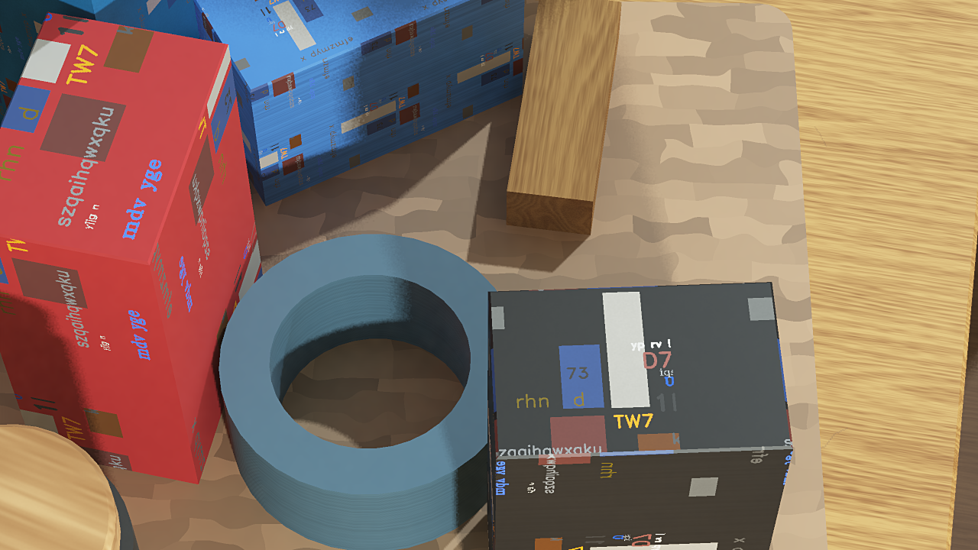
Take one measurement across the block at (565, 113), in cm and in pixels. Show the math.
Physical span ≈ 3.6 cm
Edges: (521, 107), (607, 119)
Apparent span = √((607 − 521)² + (119 − 107)²) = 87 px
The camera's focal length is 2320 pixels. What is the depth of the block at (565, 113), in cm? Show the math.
Depth = focal length × physical span ÷ apparent span = 2320 × 3.6 ÷ 87 = 96.0 cm
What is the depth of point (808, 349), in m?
0.934
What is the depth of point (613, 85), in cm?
100.4
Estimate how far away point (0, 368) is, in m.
0.928
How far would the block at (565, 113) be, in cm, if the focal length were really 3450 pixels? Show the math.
Depth = focal length × physical span ÷ apparent span = 3450 × 3.6 ÷ 87 = 142.8 cm
